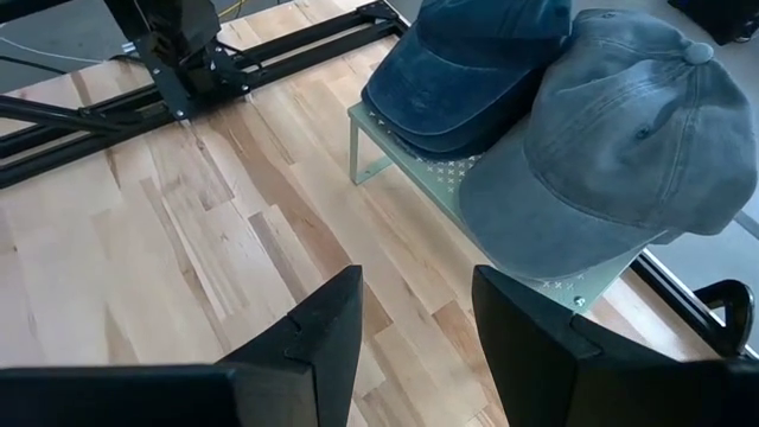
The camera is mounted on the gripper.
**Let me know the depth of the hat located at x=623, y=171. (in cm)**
27.9 centimetres

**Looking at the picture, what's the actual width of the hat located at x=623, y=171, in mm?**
161 millimetres

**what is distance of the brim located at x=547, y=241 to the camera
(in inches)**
12.5 inches

